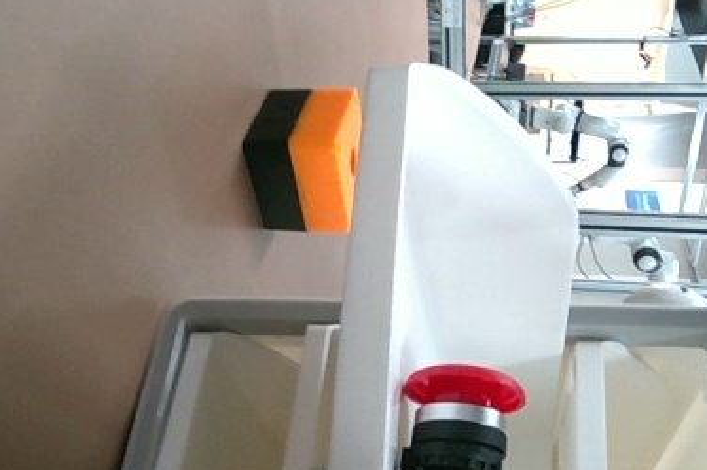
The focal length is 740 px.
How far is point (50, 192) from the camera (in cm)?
29.2
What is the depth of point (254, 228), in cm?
51.4
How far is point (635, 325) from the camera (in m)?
0.355
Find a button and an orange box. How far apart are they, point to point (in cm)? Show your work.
Button: at (459, 461), depth ≈ 21.8 cm
Orange box: at (302, 160), depth ≈ 48.5 cm
Gap in the image plane ≈ 16.4 cm
Depth gap = 48.5 − 21.8 = 26.7 cm
Total distance = √(gap in the image plane² + depth gap²) = √(16.4² + 26.7²) = 31.3 cm
